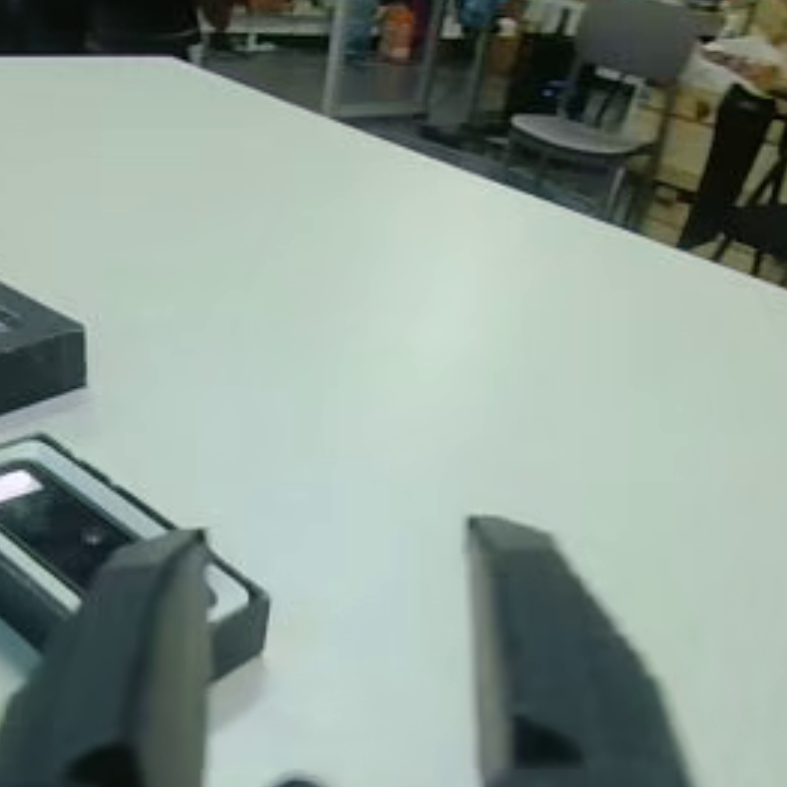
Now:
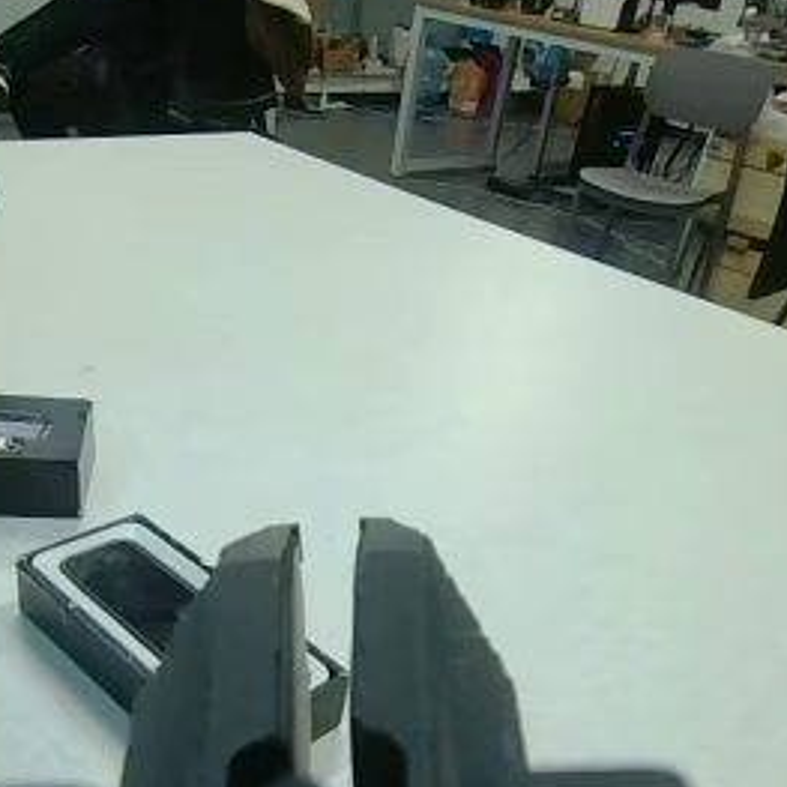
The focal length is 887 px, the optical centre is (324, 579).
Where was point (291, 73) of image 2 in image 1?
[216, 8]
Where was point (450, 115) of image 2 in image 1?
[381, 60]
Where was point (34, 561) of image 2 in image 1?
out of view
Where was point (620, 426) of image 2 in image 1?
[554, 353]
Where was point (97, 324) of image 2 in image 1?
[1, 245]
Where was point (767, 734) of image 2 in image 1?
[702, 653]
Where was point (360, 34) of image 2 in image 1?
out of view
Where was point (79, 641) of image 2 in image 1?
out of view
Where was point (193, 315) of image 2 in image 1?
[106, 238]
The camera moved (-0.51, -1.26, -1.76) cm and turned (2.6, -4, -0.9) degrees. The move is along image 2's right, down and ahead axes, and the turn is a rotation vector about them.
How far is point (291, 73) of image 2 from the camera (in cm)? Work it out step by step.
In image 1: (216, 8)
Lens distortion: small
Without the rotation = (216, 8) rotated by (-2.6, 4, 0.9) degrees = (289, 65)
Disparity in y = 65 − 73 = -8 px, too small to triangulate
Depth by eye ≈ 204.7 cm
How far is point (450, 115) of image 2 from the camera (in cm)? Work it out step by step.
In image 1: (381, 60)
Lens distortion: small
Without the rotation = (381, 60) rotated by (-2.6, 4, 0.9) degrees = (449, 111)
Disparity in y = 111 − 115 = -4 px, too small to triangulate
Depth by eye ≈ 432.7 cm
